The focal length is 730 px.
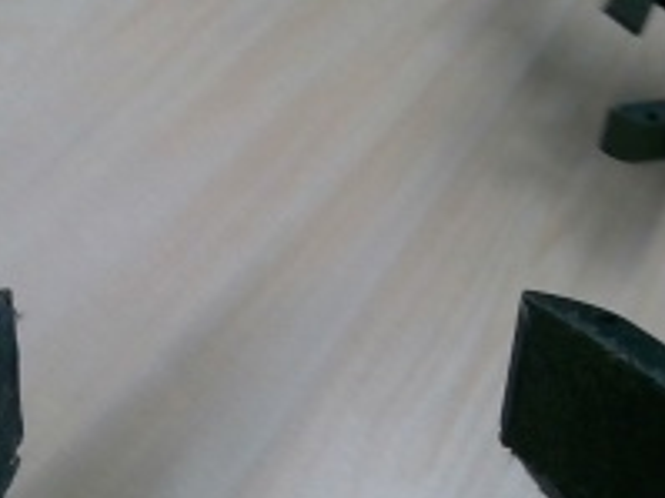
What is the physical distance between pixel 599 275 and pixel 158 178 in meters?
0.16

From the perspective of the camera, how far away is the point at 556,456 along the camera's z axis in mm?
93

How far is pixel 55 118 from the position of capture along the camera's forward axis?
0.647ft

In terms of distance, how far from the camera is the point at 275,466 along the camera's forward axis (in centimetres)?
17.5

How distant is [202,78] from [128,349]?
0.329 feet

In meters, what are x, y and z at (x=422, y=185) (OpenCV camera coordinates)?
(0.029, -0.021, 0.255)

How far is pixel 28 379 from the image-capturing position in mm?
156

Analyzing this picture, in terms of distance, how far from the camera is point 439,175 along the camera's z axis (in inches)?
10.30

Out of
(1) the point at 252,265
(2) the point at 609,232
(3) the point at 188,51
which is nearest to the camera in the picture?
(1) the point at 252,265

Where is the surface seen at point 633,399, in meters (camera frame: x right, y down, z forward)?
(0.031, 0.016, 0.081)

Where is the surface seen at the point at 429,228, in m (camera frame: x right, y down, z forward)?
(0.030, -0.006, 0.245)

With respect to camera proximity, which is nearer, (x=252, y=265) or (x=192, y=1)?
(x=252, y=265)

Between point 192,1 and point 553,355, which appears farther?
point 192,1

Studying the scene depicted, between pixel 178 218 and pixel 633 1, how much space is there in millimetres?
279

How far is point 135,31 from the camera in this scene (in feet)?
0.76

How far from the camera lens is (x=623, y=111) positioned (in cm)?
24.7

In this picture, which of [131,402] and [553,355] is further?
[131,402]

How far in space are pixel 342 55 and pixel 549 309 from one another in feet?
0.64

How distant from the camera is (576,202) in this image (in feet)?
0.95

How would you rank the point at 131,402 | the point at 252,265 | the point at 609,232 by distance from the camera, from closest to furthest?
1. the point at 131,402
2. the point at 252,265
3. the point at 609,232

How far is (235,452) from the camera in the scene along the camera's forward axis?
172 mm

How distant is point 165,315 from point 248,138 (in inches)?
2.81

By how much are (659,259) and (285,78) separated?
155mm
